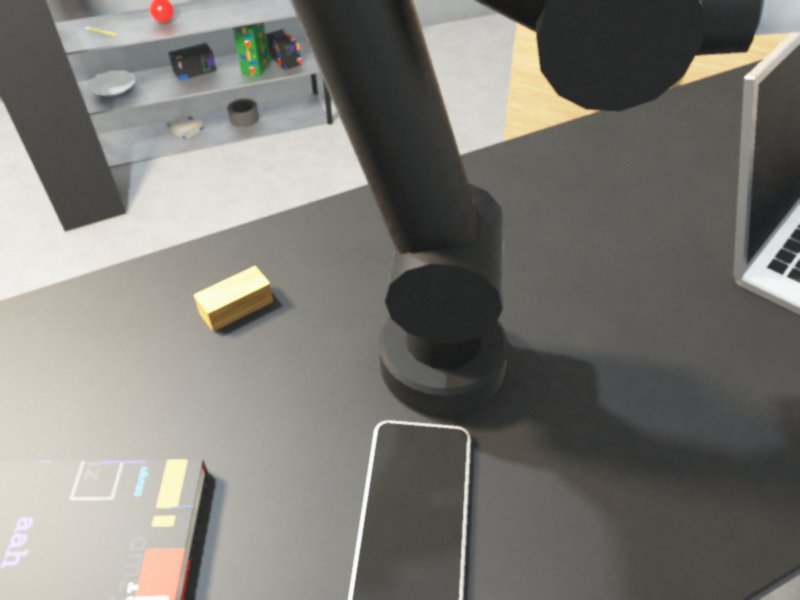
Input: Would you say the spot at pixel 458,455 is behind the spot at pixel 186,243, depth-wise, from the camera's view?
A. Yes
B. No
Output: B
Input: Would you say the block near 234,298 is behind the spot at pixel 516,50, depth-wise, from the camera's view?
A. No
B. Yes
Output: A
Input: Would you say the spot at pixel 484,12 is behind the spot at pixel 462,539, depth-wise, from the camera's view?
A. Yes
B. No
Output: A
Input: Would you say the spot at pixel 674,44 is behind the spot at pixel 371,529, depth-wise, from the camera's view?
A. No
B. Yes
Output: A
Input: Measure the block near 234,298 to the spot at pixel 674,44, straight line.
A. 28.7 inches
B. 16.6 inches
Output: B
